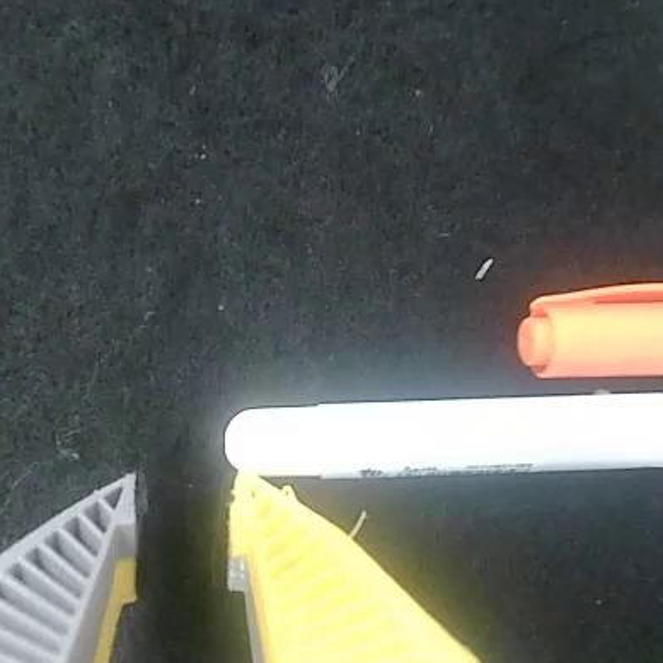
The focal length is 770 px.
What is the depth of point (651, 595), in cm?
14.9
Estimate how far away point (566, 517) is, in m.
0.153
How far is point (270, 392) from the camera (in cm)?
16.3
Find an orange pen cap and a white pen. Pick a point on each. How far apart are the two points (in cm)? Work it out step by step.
Orange pen cap: at (653, 333), depth: about 12.9 cm
White pen: at (500, 435), depth: about 14.4 cm
Gap across the image: about 2.8 cm
Depth gap = 14.4 - 12.9 = 1.5 cm
Total distance = sqrt(gap across the image^2 + depth gap^2) = sqrt(2.8^2 + 1.5^2) = 3.2 cm
